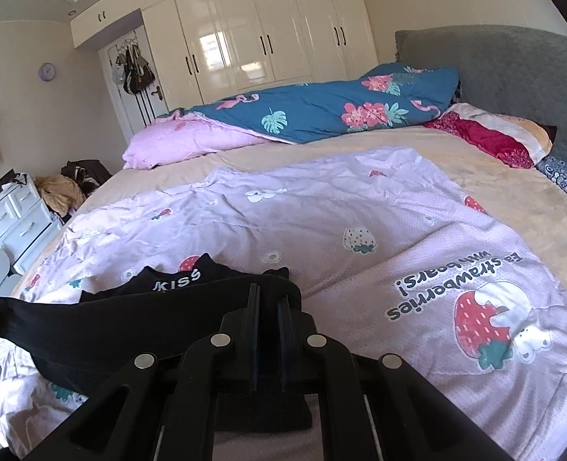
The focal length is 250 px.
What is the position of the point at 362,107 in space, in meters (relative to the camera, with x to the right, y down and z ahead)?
(0.328, -0.496, 0.865)

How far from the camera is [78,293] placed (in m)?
0.381

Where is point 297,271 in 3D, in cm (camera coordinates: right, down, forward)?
(2.1, 6.1, 36.6)

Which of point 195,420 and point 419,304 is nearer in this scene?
point 195,420

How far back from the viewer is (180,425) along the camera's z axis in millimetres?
39

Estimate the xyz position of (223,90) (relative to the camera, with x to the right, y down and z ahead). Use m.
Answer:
(-0.616, -1.496, 2.246)

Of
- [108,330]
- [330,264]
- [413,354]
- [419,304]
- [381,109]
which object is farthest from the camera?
[381,109]

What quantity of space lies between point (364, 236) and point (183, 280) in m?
0.312

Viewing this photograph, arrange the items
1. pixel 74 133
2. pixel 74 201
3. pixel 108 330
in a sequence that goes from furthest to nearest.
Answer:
pixel 74 133 → pixel 74 201 → pixel 108 330

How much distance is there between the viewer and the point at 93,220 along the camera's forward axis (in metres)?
0.622

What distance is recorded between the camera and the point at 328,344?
0.074 m

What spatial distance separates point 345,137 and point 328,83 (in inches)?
10.34

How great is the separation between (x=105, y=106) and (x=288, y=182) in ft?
10.941

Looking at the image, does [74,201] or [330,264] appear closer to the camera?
[330,264]

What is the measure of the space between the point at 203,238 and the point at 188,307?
323 mm

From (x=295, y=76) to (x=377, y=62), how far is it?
0.991 metres

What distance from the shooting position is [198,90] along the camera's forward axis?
86.83 inches

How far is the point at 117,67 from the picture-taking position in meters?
2.132

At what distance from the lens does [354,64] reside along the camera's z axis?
218.1 cm

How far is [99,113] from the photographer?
223.5 cm

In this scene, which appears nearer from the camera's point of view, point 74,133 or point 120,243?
point 120,243

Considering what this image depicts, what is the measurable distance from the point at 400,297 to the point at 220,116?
1096 millimetres

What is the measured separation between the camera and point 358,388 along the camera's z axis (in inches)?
2.12
